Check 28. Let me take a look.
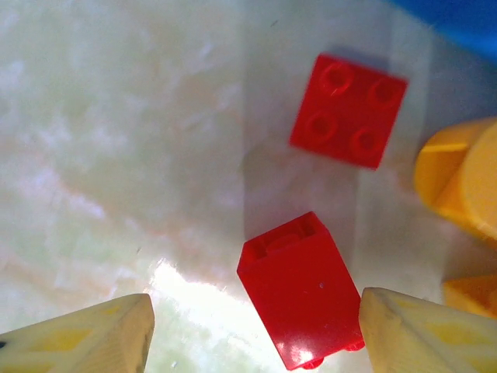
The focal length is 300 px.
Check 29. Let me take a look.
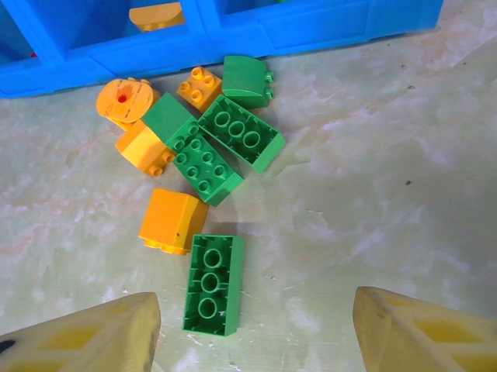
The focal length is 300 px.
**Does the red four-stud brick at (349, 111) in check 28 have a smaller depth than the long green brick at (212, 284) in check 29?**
Yes.

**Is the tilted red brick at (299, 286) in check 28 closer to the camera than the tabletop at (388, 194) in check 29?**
Yes.

